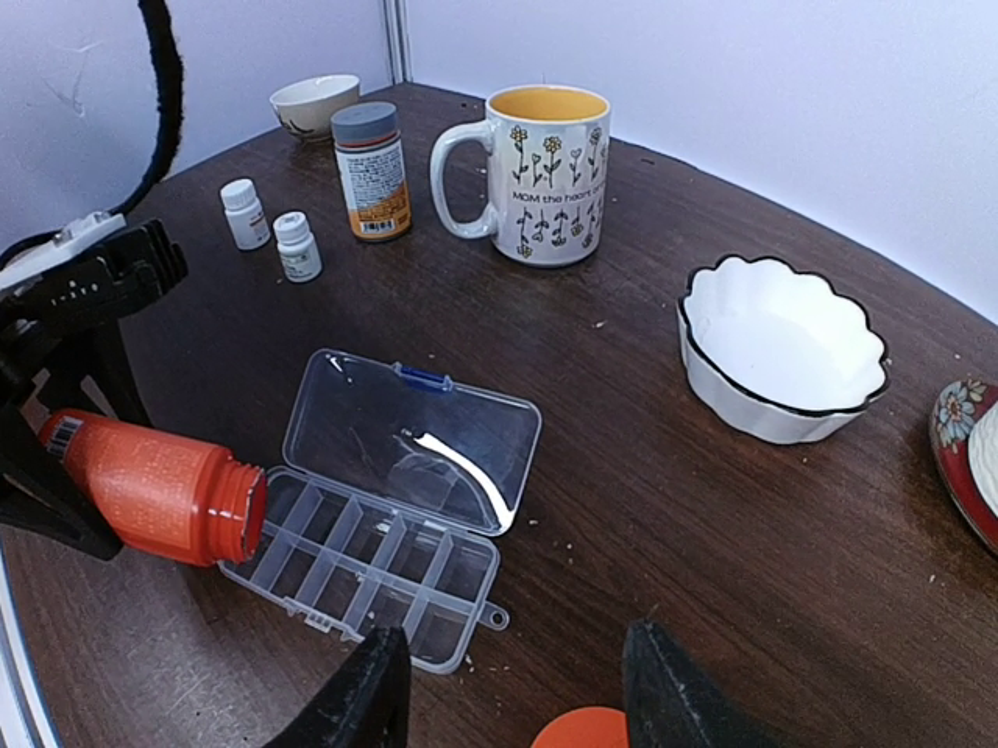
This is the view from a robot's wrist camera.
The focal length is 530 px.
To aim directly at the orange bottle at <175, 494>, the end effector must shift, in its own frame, down.
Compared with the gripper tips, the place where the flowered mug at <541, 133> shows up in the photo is higher.
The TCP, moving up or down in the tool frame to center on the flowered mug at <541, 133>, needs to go 99mm up.
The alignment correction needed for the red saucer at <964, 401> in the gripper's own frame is 323mm to the right and 44mm down.
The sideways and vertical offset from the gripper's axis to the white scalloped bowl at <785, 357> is 181mm to the right and 32mm down.
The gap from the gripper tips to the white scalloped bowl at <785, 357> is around 295mm.
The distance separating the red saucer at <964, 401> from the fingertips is 374mm.
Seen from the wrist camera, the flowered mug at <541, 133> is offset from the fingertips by 19mm to the right.
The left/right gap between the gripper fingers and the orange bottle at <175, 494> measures 128mm to the left.
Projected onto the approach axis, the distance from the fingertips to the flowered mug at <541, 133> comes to 283mm.
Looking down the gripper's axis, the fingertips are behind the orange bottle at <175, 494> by 74mm.
